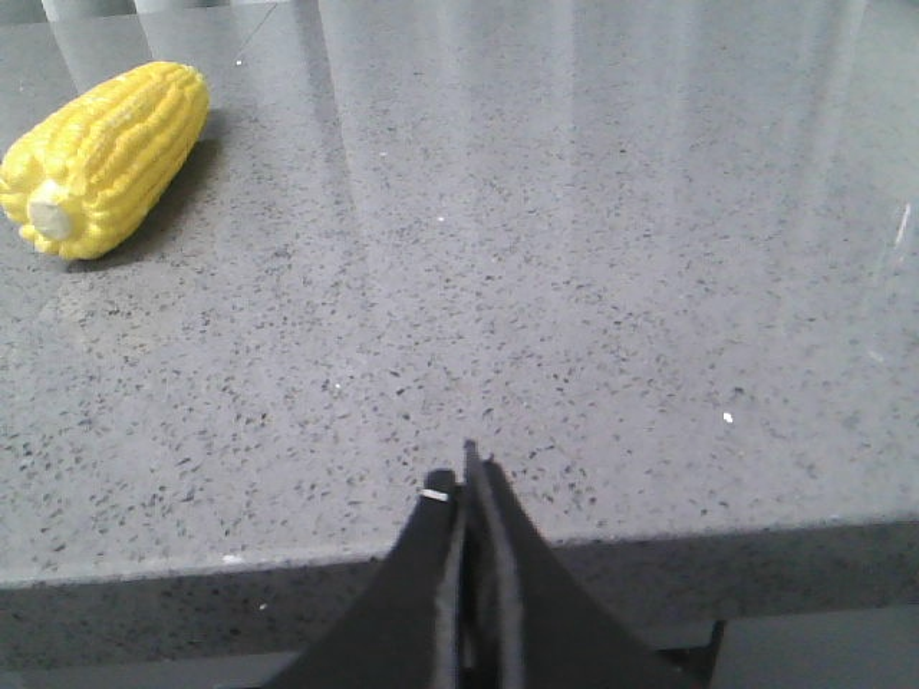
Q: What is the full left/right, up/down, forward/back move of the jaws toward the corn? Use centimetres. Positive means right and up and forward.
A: [-14.2, 3.0, 16.6]
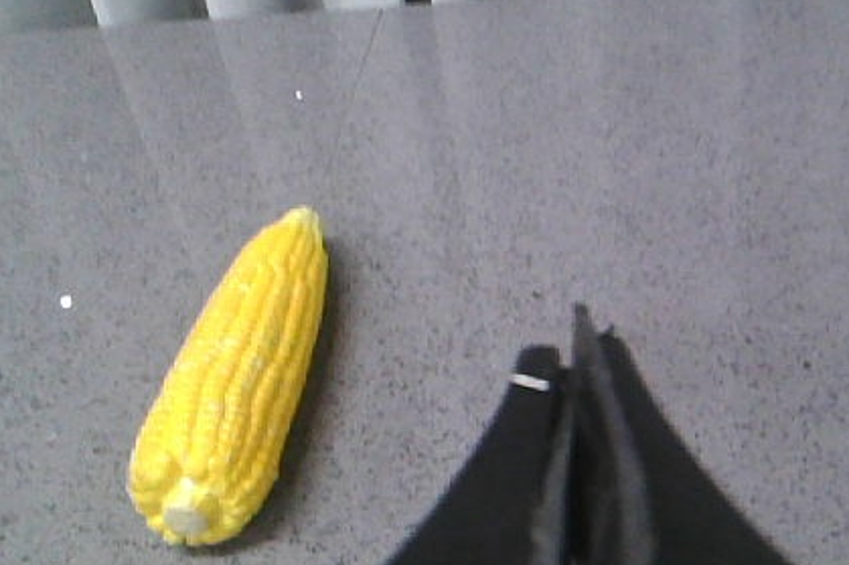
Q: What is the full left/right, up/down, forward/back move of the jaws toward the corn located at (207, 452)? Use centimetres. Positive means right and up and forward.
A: [-12.6, -15.0, 18.9]
